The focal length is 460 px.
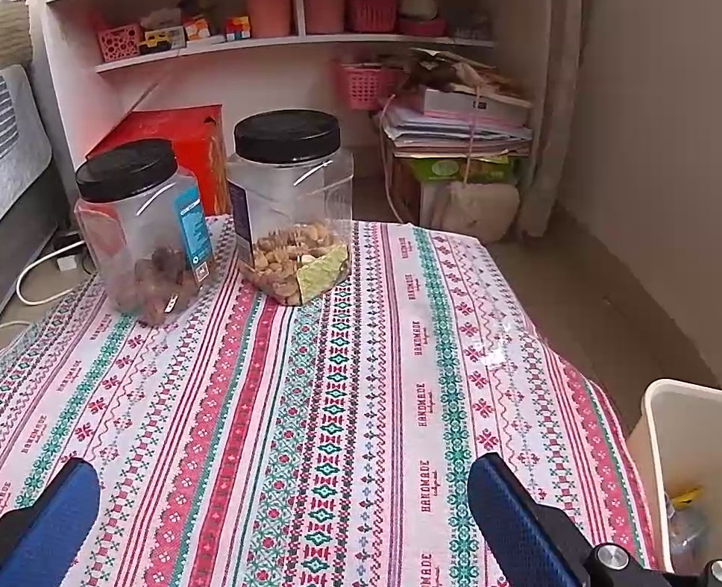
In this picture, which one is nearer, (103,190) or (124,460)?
(124,460)

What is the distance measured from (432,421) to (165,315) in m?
0.27

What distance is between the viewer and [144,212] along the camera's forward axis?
346 mm

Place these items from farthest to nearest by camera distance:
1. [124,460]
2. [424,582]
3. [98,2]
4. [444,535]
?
[98,2]
[124,460]
[444,535]
[424,582]

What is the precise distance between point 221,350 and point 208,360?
1.5 cm

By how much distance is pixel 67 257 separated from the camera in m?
0.94

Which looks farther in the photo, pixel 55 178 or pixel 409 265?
pixel 55 178

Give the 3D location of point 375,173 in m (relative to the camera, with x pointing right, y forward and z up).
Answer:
(0.048, 1.301, 0.346)

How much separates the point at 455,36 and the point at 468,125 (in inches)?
11.41

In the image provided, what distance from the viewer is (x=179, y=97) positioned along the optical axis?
107.1cm

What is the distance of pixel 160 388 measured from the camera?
345 millimetres

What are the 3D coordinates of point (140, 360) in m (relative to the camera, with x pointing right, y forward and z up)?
(-0.196, 0.374, -0.058)

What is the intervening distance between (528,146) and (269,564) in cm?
95.0

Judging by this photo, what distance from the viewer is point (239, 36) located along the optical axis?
934mm

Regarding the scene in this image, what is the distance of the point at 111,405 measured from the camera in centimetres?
32.8

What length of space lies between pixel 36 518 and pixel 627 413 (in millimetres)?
808

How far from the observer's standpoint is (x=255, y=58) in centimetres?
107.6

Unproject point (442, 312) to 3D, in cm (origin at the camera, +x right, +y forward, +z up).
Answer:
(7.6, 42.1, -1.6)

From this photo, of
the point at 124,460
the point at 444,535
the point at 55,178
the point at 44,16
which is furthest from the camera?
the point at 55,178

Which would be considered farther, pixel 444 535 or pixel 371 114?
pixel 371 114

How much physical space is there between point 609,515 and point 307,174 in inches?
13.85

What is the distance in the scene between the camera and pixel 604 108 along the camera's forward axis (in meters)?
0.84

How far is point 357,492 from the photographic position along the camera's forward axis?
11.20 inches
